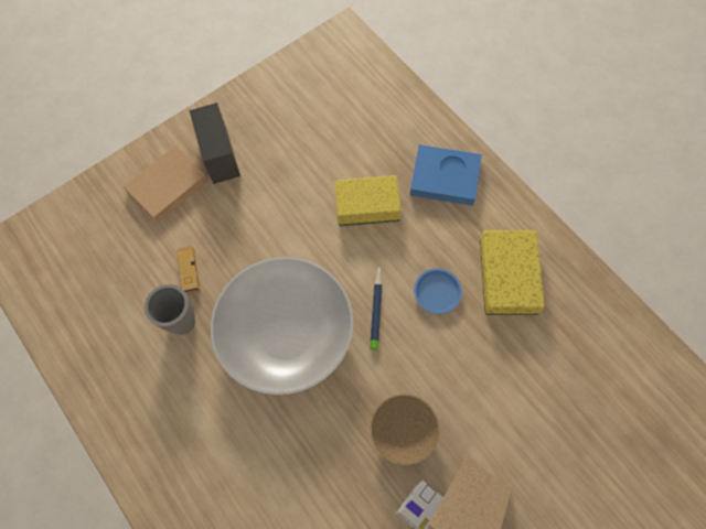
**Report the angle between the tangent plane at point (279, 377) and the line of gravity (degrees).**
Roughly 52°

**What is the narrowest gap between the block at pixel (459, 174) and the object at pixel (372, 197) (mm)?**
Roughly 17 mm

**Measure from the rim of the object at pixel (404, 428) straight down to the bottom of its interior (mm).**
Roughly 30 mm

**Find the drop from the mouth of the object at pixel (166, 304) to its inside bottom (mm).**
Roughly 71 mm

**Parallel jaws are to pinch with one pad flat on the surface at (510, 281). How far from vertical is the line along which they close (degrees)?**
Roughly 0°

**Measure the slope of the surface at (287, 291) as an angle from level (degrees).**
Roughly 32°

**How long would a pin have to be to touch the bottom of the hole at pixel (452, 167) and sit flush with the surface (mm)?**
Roughly 4 mm

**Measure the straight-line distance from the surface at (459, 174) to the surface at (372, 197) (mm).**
Roughly 135 mm

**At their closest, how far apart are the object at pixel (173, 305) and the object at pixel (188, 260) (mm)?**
Roughly 19 mm

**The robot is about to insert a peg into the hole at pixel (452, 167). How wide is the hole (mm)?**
Roughly 38 mm

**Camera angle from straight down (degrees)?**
Roughly 22°

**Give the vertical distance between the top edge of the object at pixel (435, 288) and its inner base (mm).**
Roughly 8 mm

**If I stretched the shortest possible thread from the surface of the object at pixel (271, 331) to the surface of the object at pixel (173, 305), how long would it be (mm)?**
Roughly 26 mm

